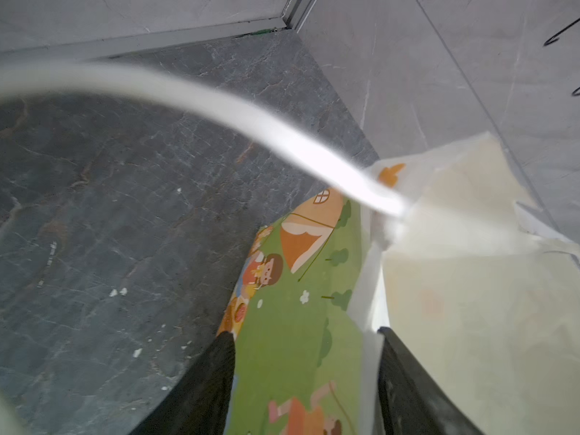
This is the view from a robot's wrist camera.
Operator: What depth would a depth sensor at the camera report for the spot at pixel (539, 182) (centimeters)? Round it. Don't use digits.
Robot: forty centimetres
Operator: How far from the camera would you say the spot at pixel (123, 284) is (centimeters)? Round it. Don't use digits.
Robot: twenty-four centimetres
Operator: Depth reading at the spot at pixel (416, 68) (centimeters)? Round it. Don't use digits.
Robot: forty-three centimetres
Operator: The spot at pixel (37, 94) is how far from the camera (centimeters)? Round it. Don't use digits.
Robot: twenty-four centimetres
Operator: Is the distance from the camera to the spot at pixel (132, 48) greater than the distance to the spot at pixel (340, 86)?
Robot: nope
Operator: Depth to the spot at pixel (266, 205), please. I need it in centimeters. Round it. Don't use digits.
Robot: thirty-four centimetres
Operator: How far is the spot at pixel (37, 94) from the spot at pixel (123, 284) (centimeters)? Round it. Don't use digits.
Robot: nineteen centimetres
